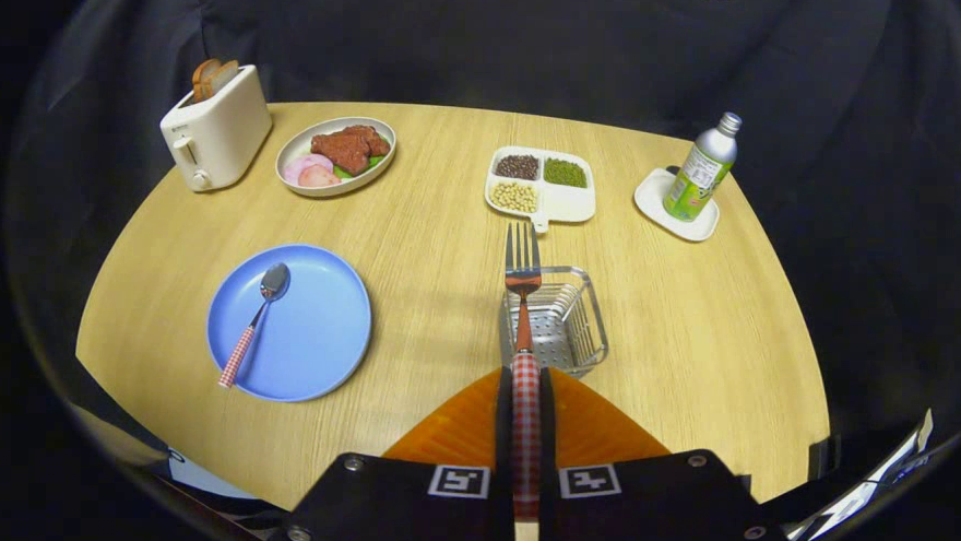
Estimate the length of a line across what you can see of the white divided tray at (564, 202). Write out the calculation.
True span ≈ 15.5 cm
Edges: (485, 183), (594, 198)
Apparent span = sqrt((594 - 485)^2 + (198 - 183)^2) = 110 px
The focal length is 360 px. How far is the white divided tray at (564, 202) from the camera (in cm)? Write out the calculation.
Distance from the camera = focal length * true span / apparent span = 360 * 15.5 / 110 = 50.7 cm
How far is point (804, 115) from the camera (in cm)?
63.6
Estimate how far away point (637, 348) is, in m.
0.357
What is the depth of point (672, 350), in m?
0.358
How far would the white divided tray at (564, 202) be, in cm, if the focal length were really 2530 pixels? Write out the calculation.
Distance from the camera = focal length * true span / apparent span = 2530 * 15.5 / 110 = 356.5 cm
